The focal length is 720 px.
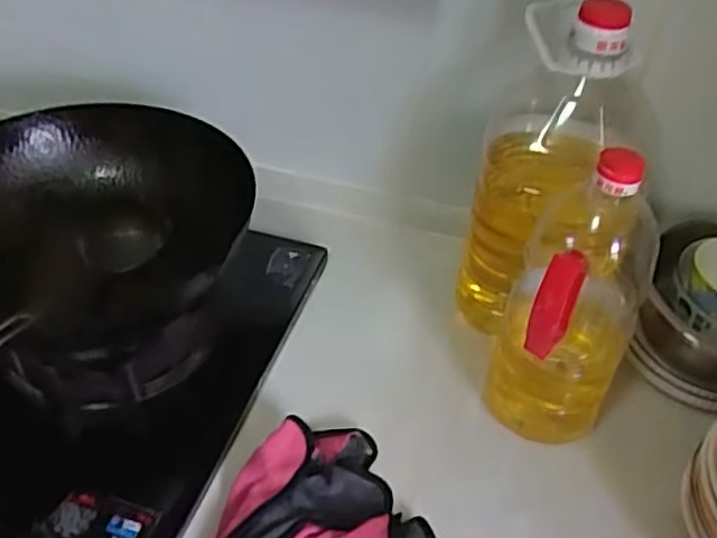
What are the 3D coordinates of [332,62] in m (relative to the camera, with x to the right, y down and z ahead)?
(-0.034, -0.264, 0.921)

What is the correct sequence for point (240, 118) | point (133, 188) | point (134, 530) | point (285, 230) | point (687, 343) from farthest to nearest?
point (240, 118), point (285, 230), point (133, 188), point (687, 343), point (134, 530)

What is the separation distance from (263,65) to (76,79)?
0.250m

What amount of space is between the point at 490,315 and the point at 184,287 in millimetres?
356

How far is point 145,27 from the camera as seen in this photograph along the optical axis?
874 millimetres

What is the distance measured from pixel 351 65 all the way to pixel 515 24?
243 millimetres

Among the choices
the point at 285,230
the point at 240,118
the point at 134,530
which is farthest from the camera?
the point at 240,118

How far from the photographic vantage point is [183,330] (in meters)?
0.687

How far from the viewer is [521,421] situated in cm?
68.7

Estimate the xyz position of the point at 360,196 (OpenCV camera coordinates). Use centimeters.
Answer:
(0.2, -9.2, 91.9)

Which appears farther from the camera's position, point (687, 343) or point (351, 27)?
point (351, 27)

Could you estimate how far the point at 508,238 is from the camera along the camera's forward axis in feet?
2.357

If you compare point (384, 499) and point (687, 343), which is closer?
point (384, 499)

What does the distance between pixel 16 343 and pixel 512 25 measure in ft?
1.867

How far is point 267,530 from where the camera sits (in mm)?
572

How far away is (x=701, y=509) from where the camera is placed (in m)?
0.546

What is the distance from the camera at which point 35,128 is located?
0.739 meters

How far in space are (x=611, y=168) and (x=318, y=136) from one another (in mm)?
675

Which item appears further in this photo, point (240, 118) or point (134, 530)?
point (240, 118)

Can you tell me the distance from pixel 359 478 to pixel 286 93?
597 mm

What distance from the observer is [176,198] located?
74.4 cm

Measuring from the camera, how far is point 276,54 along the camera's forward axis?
0.912 meters

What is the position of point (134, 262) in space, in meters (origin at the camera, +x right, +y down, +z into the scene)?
(-0.217, -0.006, 0.699)
